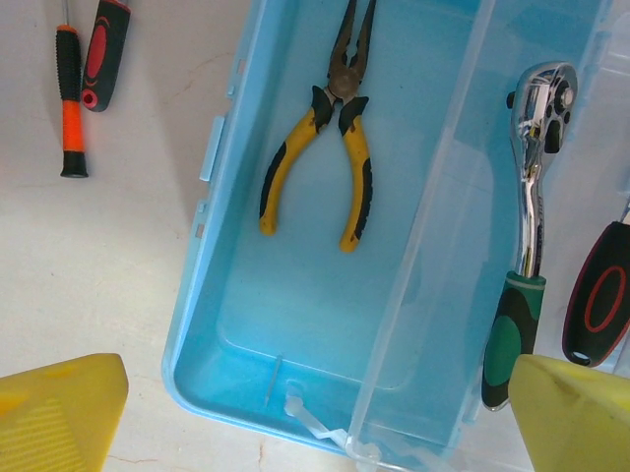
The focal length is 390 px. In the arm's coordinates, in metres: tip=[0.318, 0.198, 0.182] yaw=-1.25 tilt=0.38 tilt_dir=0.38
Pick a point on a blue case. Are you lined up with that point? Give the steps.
Blue case: at (295, 324)
Going straight down, the gripper lands at: (323, 266)
Gap right in the picture ≈ -0.019 m
Gap up in the picture ≈ -0.040 m
Picture right, in the arm's axes = (cos(yaw), sin(yaw)) = (cos(-1.25), sin(-1.25)) = (0.315, -0.949)
Picture up, in the arm's axes = (-sin(yaw), cos(yaw)) = (0.949, 0.315)
Move = gap right × picture right + gap up × picture up = -0.019 × (0.315, -0.949) + (-0.040) × (0.949, 0.315) = (-0.044, 0.005) m
Target = tip + move = (0.318, 0.198) + (-0.044, 0.005) = (0.274, 0.203) m
Length of the move = √((-0.044)² + 0.005²) = 0.044 m
Lined up (within 0.02 m)? 0.044 ≥ 0.02, so no
